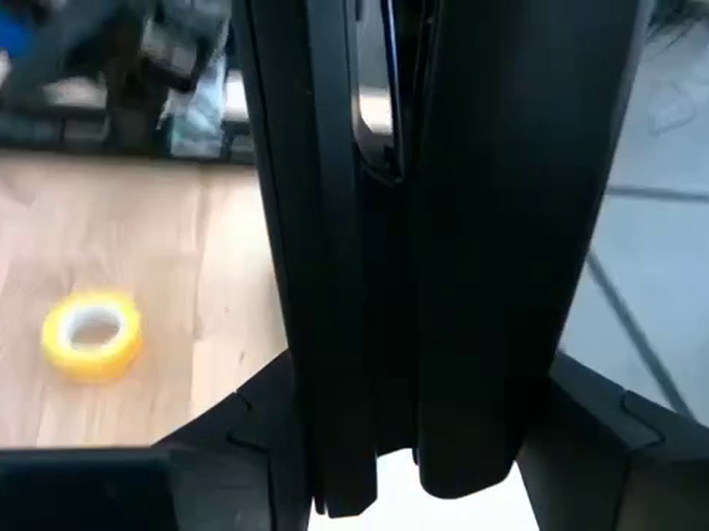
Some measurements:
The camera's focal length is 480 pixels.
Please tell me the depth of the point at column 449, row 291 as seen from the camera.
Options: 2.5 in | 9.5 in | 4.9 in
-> 2.5 in
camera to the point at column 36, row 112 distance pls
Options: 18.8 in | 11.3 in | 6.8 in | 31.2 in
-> 18.8 in
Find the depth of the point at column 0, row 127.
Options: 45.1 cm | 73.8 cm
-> 45.1 cm
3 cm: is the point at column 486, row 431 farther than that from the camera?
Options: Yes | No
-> Yes
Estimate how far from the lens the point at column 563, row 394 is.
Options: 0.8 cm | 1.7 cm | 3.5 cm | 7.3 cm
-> 7.3 cm
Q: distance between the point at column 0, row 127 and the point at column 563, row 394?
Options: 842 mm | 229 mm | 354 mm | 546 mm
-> 546 mm
